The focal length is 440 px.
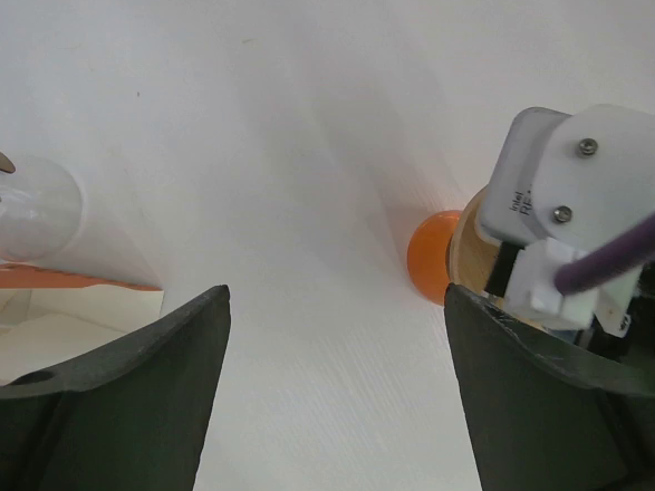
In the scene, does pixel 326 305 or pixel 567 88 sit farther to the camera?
pixel 567 88

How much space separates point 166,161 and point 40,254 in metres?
0.124

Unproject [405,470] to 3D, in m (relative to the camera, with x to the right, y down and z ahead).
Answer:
(0.070, 0.202, 0.389)

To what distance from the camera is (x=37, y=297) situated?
0.354 m

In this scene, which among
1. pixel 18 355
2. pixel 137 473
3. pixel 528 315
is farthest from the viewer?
pixel 18 355

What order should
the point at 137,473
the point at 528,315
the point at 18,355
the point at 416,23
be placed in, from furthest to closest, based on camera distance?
the point at 416,23, the point at 18,355, the point at 528,315, the point at 137,473

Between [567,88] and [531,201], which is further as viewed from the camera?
[567,88]

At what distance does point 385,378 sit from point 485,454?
0.952 ft

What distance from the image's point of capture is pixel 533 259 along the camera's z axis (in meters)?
0.113

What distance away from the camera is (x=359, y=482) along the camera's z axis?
384 mm

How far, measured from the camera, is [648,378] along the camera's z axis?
2.75 inches

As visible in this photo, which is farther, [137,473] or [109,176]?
[109,176]

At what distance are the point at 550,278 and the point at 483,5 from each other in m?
0.403

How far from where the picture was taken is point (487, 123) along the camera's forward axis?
41.0 cm

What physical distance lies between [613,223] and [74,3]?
0.437 m

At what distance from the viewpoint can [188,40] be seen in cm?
38.1

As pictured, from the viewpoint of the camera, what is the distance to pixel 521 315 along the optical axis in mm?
118

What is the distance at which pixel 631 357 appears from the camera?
153 mm

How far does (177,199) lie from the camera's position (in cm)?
37.6

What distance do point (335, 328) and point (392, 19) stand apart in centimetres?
29.2

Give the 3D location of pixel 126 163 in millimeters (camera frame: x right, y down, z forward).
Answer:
(-170, -69, 372)

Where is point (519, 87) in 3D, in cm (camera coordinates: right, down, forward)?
(18.8, -15.4, 41.6)

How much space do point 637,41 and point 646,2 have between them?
1.74 inches
